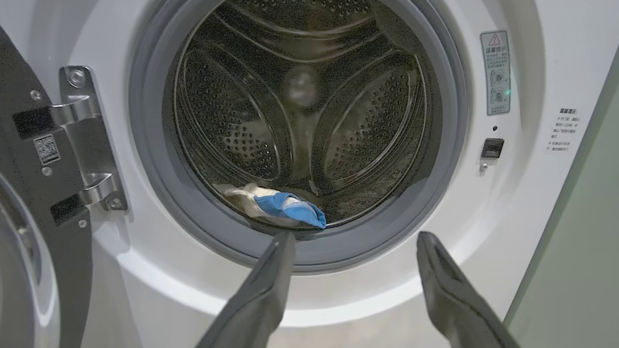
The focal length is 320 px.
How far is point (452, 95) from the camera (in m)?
0.305
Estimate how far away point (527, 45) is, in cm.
28.3
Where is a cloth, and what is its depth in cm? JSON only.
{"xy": [269, 203], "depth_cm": 38.9}
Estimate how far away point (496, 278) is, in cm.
42.0
